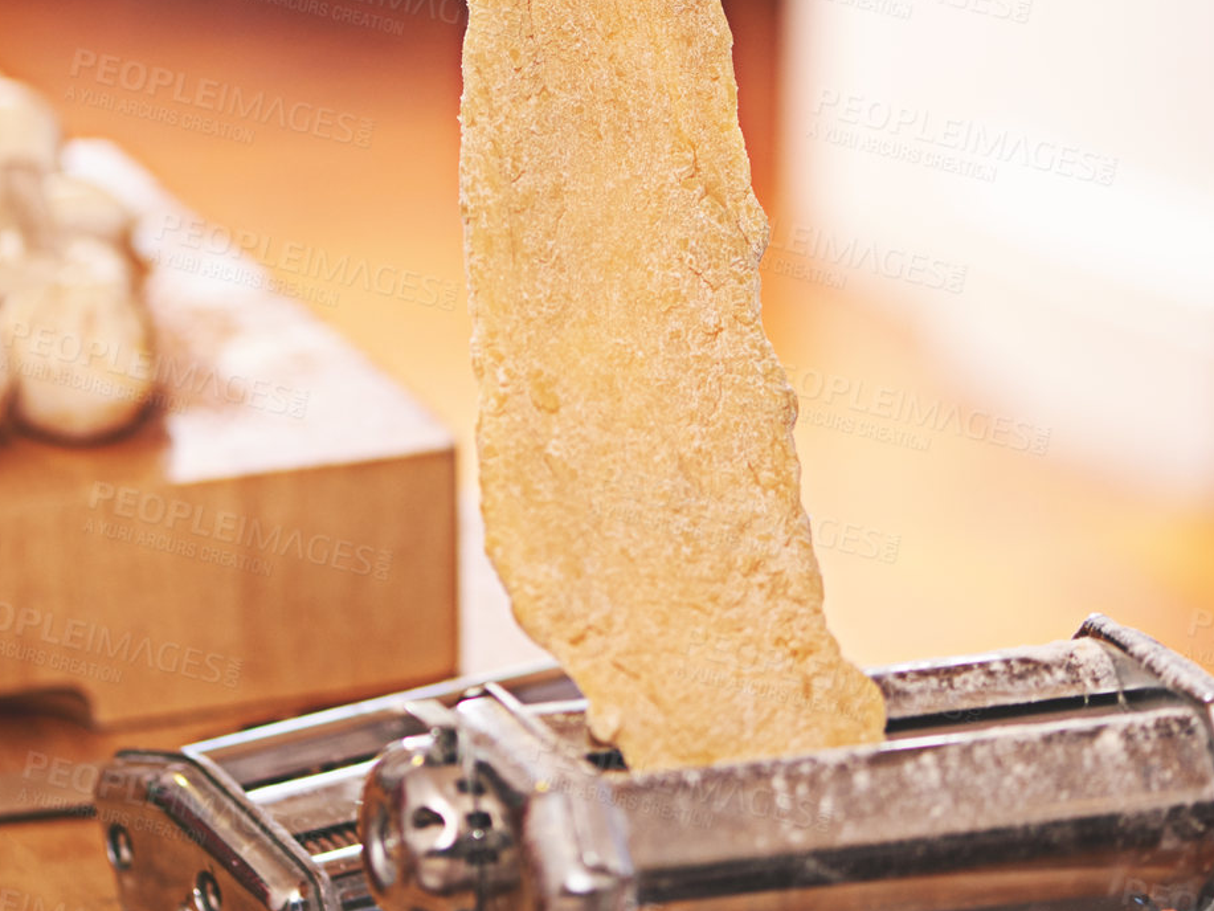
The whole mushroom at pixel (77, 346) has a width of 4.6 cm.
